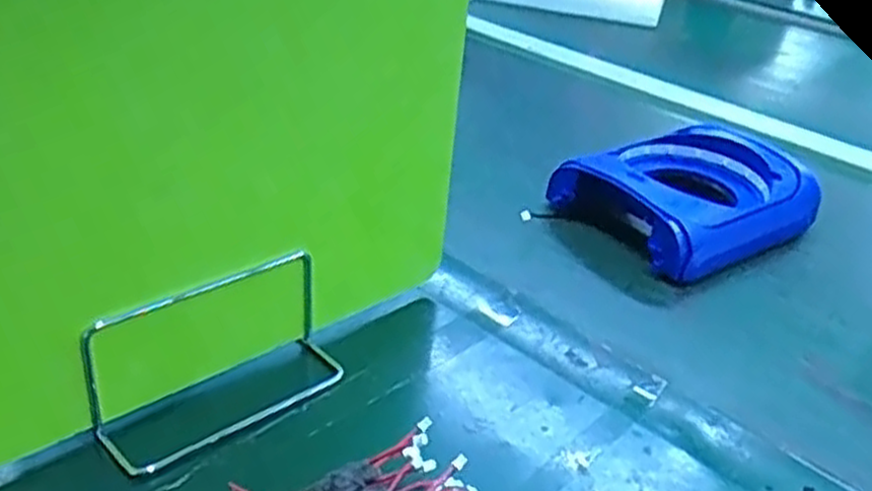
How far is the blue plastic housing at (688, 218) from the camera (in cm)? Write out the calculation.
Endpoints: (563, 213), (783, 151)
Physical size ≈ 21.4 cm
Size in the image = sqrt((783 - 563)^2 + (213 - 151)^2) = 229 px
Focal length ≈ 800 px
Depth = focal length * physical size / size in the image = 800 * 21.4 / 229 = 74.8 cm
